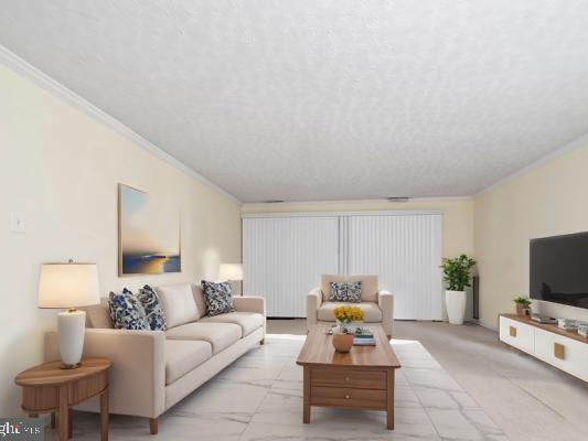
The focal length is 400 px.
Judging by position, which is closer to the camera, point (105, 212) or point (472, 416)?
point (472, 416)

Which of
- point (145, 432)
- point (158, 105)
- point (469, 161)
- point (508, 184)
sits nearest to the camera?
point (145, 432)

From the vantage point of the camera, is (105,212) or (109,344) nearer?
(109,344)

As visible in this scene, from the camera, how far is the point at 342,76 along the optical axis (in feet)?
9.22

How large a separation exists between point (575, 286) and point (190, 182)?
4.86m

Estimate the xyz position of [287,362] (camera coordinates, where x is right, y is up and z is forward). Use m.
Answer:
(-0.07, -1.65, 4.61)

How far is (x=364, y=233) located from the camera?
26.2ft

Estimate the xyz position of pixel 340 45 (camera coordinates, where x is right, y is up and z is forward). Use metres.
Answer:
(0.28, 1.07, 2.41)

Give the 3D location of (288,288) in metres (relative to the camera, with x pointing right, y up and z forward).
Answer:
(-0.11, -1.40, 8.20)

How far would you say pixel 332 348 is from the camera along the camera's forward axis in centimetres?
343

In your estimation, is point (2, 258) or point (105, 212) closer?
point (2, 258)

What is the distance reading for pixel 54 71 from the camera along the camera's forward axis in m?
2.82

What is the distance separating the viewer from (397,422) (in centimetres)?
292

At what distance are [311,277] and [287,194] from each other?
186 centimetres

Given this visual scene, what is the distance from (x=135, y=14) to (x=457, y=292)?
6776mm

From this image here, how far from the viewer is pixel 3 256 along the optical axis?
2614 millimetres

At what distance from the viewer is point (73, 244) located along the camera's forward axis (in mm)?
3281

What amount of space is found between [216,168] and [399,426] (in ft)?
12.8

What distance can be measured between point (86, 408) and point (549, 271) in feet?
15.7

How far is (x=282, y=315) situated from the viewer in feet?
26.7

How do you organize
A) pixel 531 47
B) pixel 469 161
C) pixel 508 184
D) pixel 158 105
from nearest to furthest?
pixel 531 47, pixel 158 105, pixel 469 161, pixel 508 184

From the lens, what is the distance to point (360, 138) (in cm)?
418

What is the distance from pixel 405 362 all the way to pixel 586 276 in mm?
2054
